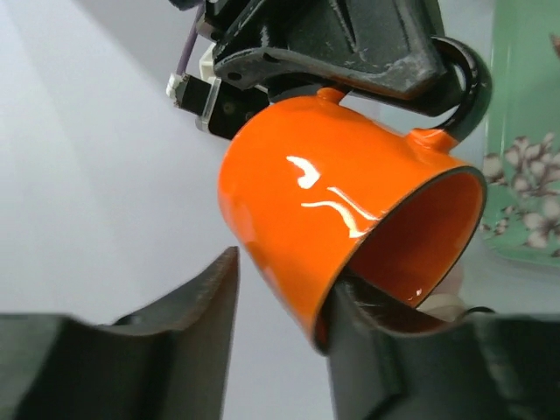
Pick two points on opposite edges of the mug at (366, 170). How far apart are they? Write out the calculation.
Actual span ≈ 10.7 cm
Endpoints: (330, 87), (423, 299)
Span in the image = √((423 − 330)² + (299 − 87)²) = 232 px
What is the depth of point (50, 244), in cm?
61.6
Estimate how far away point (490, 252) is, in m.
0.407
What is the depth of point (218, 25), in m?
0.179
